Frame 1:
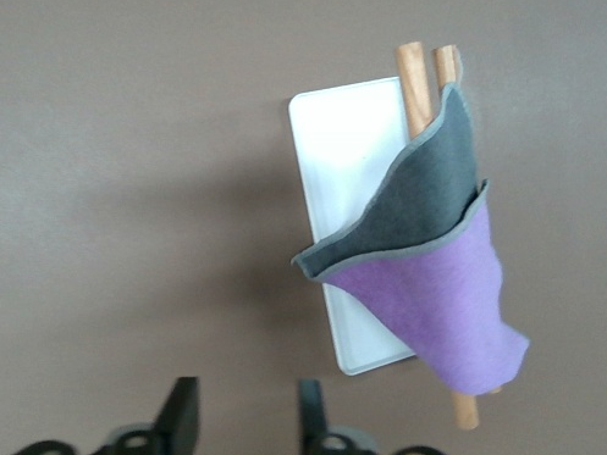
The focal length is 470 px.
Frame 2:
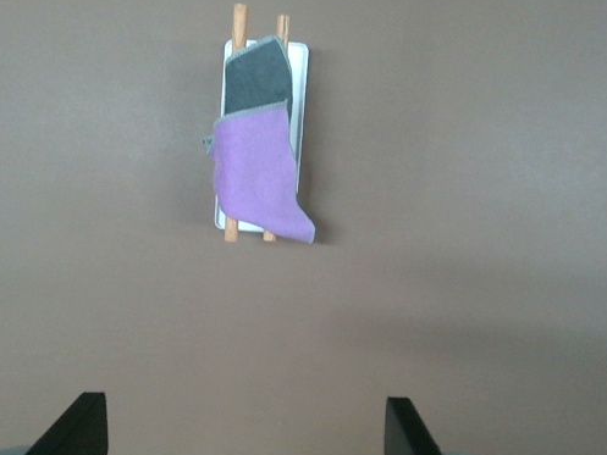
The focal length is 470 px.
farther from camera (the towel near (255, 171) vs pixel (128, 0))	pixel (128, 0)
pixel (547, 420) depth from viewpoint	25.2 in
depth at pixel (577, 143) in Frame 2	24.1 in
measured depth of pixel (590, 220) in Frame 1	19.2 in
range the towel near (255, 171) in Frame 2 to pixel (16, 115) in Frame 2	14.6 in
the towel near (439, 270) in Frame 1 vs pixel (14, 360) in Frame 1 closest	the towel near (439, 270) in Frame 1
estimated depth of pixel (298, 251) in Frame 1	15.7 in
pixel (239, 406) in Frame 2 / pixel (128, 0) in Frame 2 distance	22.1 in
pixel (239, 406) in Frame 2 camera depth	25.5 in
